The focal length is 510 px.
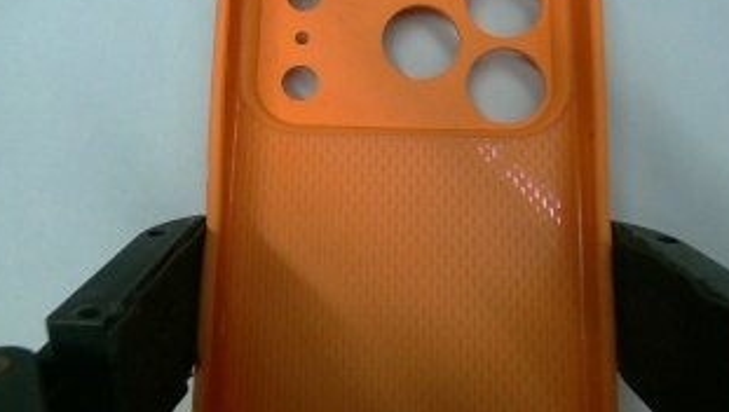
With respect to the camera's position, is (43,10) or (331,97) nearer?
(331,97)

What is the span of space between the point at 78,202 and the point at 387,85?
7.2 centimetres

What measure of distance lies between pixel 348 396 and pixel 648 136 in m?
0.084

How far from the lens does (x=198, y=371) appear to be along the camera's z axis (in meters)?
0.082

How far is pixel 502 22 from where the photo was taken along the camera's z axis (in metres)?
0.097

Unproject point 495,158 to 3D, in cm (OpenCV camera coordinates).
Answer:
(2.3, -0.8, 9.0)

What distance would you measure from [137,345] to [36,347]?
58mm

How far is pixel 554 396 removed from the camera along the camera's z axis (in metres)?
0.084

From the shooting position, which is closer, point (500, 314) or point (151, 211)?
point (500, 314)

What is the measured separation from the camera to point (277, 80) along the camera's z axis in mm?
93

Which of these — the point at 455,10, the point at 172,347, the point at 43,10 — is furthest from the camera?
the point at 43,10

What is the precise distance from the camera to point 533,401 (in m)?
0.084

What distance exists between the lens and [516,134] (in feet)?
0.298

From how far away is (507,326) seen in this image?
0.086 meters

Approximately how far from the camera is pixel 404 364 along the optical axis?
8.5 cm

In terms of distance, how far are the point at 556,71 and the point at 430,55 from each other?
0.023 m

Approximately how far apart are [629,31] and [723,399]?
85 millimetres

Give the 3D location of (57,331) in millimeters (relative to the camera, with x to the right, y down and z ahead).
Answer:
(-35, 14, 56)

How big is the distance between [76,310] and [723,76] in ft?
0.439

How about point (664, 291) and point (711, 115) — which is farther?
point (711, 115)

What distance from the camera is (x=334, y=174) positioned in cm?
9.0

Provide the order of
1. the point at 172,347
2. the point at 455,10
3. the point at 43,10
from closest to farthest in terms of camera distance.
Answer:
1. the point at 172,347
2. the point at 455,10
3. the point at 43,10

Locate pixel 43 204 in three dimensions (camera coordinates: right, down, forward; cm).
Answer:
(-7.0, 0.0, 10.9)
